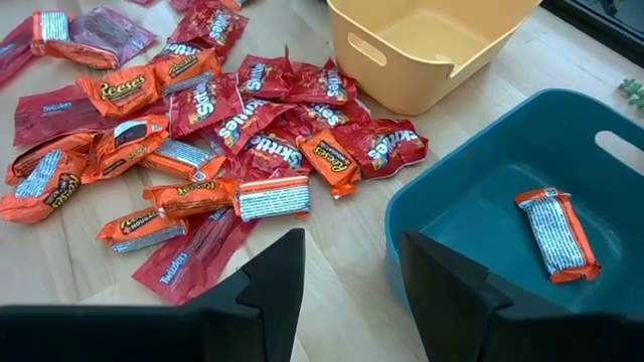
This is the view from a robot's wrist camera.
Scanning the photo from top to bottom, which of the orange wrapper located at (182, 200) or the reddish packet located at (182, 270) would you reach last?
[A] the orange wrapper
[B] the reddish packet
B
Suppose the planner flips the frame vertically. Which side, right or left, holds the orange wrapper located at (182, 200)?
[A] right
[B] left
B
